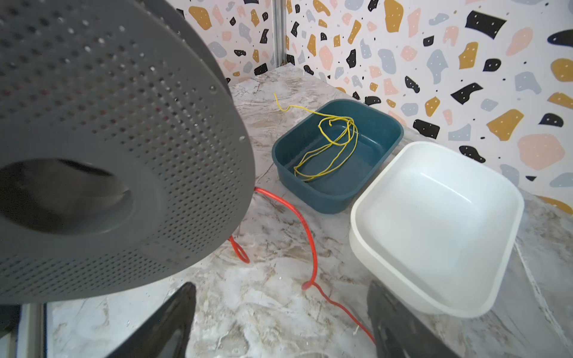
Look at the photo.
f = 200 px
To place the grey spool @ 116,102 at the dark blue bin @ 374,131, the robot would have to move it horizontally to the right in the image.
Judged by distance to the camera, the dark blue bin @ 374,131 versus the grey spool @ 116,102 is farther.
